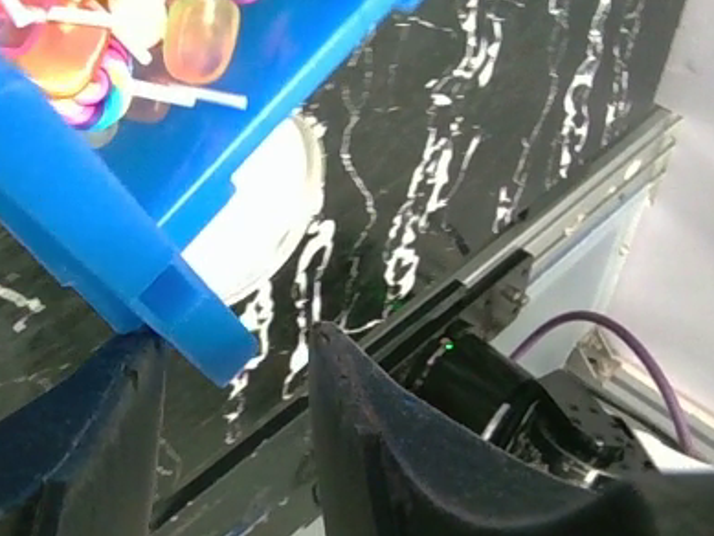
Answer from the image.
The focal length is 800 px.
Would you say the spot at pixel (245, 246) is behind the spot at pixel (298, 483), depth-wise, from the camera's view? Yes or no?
no
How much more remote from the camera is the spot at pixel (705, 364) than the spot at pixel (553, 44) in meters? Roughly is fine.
About 0.33 meters.
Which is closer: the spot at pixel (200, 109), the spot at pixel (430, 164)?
The spot at pixel (200, 109) is the nearer one.
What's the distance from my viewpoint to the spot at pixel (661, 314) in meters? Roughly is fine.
0.77 meters from the camera.
